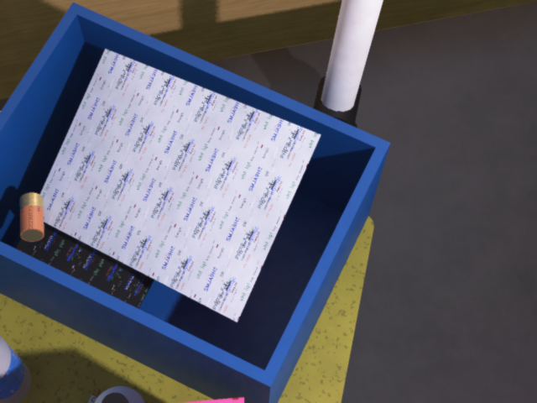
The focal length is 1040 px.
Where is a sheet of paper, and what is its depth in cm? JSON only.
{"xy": [176, 180], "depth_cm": 112.2}
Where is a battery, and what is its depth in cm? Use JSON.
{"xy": [32, 217], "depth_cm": 115.3}
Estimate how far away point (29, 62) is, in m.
1.704
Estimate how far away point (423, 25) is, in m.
1.451
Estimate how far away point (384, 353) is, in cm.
127.4
